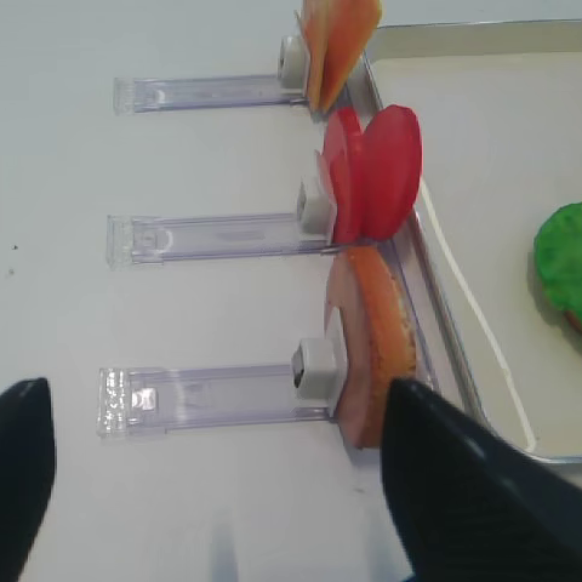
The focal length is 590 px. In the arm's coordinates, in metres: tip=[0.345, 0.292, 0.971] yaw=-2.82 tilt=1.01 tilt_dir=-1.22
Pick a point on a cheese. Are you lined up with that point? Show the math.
Cheese: pixel (335, 43)
Where the gripper would land, going straight down: (235, 572)
Offset right in the picture ≈ 0.083 m
Offset up in the picture ≈ 0.328 m
Picture right, in the arm's axes = (cos(yaw), sin(yaw)) = (cos(-2.82), sin(-2.82)) = (-0.949, -0.316)
Picture up, in the arm's axes = (-sin(yaw), cos(yaw)) = (0.316, -0.949)
Move = offset right × picture right + offset up × picture up = 0.083 × (-0.949, -0.316) + 0.328 × (0.316, -0.949) = (0.025, -0.338) m
Target = tip + move = (0.345, 0.292) + (0.025, -0.338) = (0.370, -0.046) m
Distance to move = √(0.025² + (-0.338)²) = 0.339 m
Lined up (within 0.02 m)? 0.339 ≥ 0.02, so no
